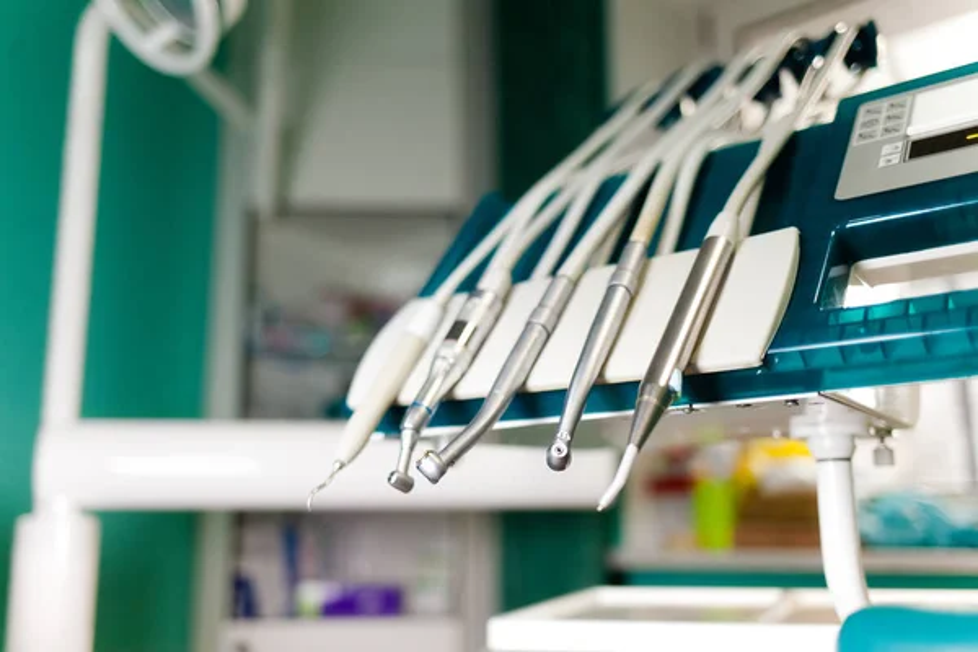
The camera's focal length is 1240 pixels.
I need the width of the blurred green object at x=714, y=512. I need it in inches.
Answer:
I'd say 2.6 inches.
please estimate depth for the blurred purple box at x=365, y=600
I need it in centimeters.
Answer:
I'd say 198.4 centimeters.
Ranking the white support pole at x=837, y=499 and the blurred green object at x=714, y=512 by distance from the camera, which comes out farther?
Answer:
The blurred green object, by depth.
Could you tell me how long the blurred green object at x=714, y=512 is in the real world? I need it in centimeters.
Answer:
11.1 centimeters.
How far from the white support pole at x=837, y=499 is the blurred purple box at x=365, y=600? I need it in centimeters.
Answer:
That's roughly 111.3 centimeters.
